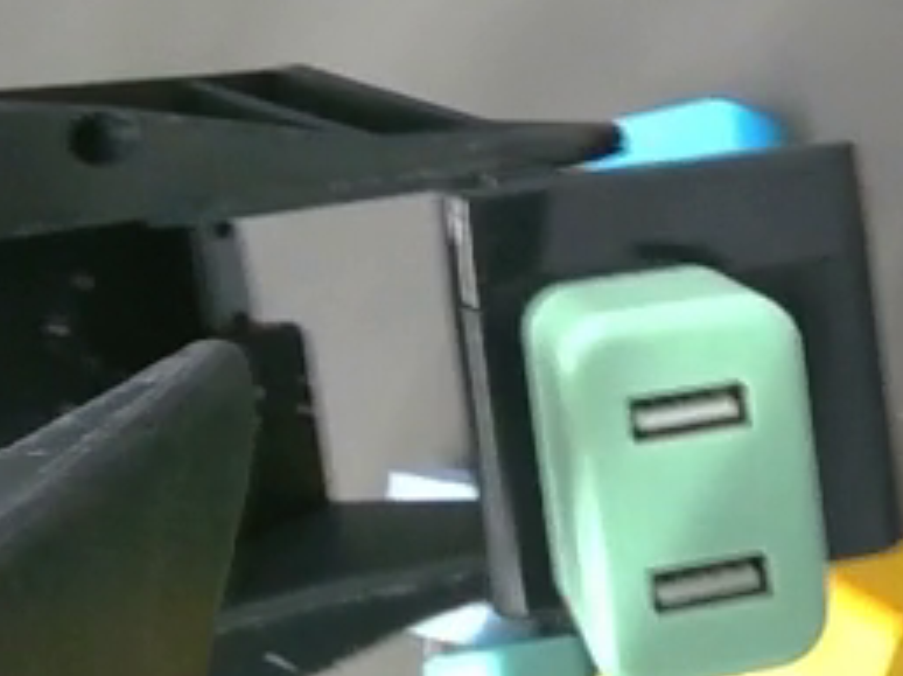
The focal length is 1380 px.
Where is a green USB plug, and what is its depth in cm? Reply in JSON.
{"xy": [666, 369], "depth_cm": 17.3}
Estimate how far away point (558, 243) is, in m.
0.186
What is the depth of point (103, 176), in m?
0.203
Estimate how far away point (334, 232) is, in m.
0.447
